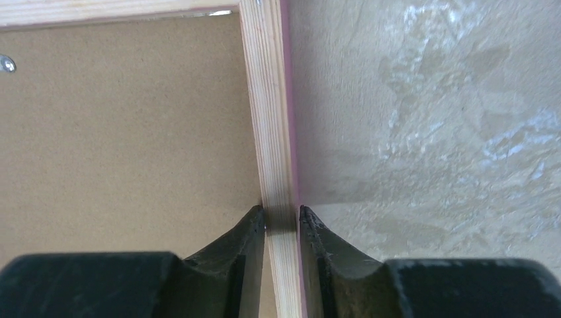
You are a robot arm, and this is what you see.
Distance of the spot at pixel (287, 208) from the lens? No need to be exact. Spell it out. One hundred forty-three millimetres.
How far into the scene is the spot at pixel (92, 234), counting from the camera? No need to be exact. Spell it out. One hundred seventy-eight millimetres.
Tell me the distance from the viewpoint to the spot at pixel (269, 281). No need to be exact. Spell it out. One hundred eighty millimetres.
